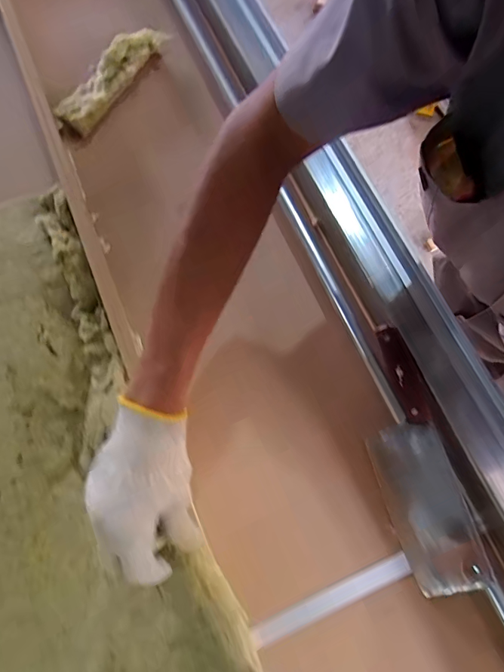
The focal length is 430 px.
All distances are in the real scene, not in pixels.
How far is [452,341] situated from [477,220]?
278mm

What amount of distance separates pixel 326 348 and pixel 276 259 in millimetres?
137

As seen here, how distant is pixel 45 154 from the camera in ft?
3.579

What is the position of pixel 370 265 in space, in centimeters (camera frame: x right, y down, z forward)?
(15.1, -8.9, 53.7)

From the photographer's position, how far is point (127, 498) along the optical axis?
13.42 inches

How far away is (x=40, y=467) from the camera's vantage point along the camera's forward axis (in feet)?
1.590

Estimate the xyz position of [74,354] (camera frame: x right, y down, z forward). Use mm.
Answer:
(-220, 23, 533)

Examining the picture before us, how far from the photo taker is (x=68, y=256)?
55.7 cm

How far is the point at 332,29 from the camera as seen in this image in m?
0.274

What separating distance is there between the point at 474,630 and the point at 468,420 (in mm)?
276

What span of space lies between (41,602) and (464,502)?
0.466 m

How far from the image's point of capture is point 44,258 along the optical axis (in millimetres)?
571

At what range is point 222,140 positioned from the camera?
34.1 cm

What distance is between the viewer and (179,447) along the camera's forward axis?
374mm

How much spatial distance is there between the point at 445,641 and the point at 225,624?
338mm

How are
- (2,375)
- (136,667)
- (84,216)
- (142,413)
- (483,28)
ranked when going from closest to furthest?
(483,28)
(142,413)
(136,667)
(2,375)
(84,216)

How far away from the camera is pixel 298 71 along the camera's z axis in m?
0.298

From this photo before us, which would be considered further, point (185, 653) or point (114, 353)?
point (114, 353)

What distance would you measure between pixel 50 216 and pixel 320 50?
1.454 feet

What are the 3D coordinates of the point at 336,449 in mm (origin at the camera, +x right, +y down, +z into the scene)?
(111, 148, 554)

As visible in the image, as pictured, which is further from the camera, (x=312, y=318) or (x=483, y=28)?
(x=312, y=318)

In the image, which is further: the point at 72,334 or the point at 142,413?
the point at 72,334

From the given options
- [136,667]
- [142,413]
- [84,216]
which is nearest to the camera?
[142,413]
